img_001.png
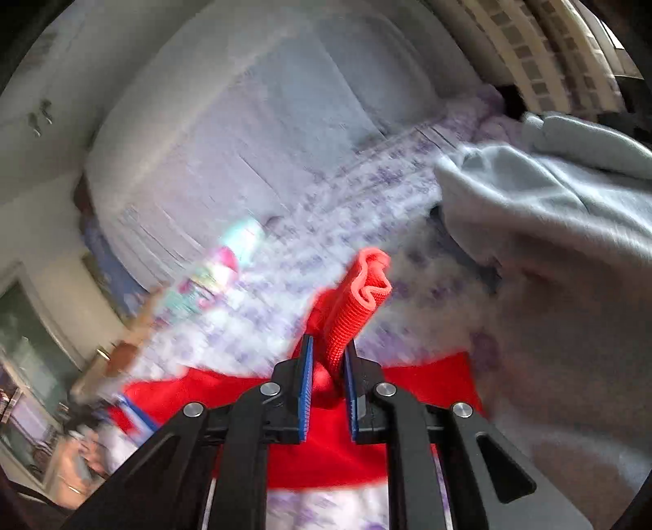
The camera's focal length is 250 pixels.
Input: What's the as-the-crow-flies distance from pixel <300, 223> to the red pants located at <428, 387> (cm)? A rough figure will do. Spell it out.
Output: Sixty-seven centimetres.
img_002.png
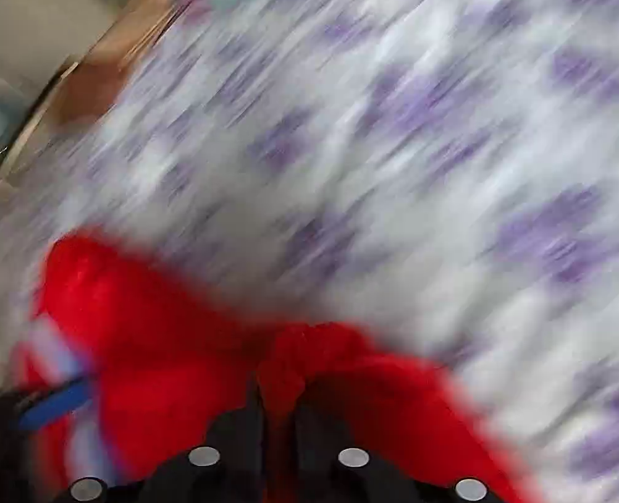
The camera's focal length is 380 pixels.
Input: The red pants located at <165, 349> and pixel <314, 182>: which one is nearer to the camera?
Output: The red pants located at <165, 349>.
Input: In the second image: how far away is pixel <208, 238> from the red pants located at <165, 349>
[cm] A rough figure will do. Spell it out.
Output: Seven centimetres.
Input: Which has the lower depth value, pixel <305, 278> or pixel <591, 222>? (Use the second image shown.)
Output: Pixel <591, 222>.
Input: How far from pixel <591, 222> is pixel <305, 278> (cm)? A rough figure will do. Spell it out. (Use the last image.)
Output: Twelve centimetres.
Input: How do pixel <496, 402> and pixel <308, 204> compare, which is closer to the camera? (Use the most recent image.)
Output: Pixel <496, 402>.
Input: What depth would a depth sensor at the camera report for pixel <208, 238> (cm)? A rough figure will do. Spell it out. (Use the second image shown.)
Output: Twenty centimetres.
